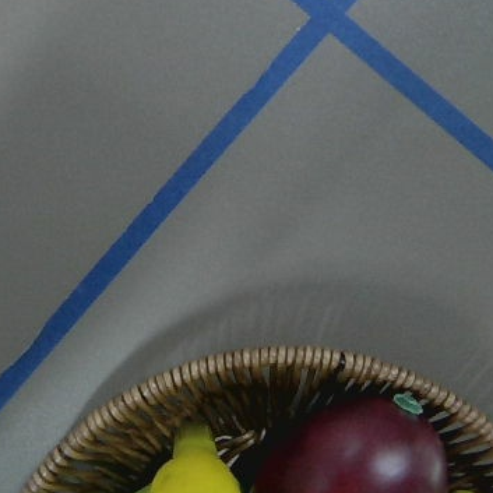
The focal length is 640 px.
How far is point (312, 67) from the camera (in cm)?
27.2
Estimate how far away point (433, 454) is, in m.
0.216
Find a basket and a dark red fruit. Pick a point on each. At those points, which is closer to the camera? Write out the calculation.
Basket: pixel (249, 393), depth ≈ 25.5 cm
Dark red fruit: pixel (361, 472), depth ≈ 21.0 cm
Compare the depths: 21.0 < 25.5
Answer: dark red fruit
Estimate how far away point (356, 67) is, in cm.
27.2
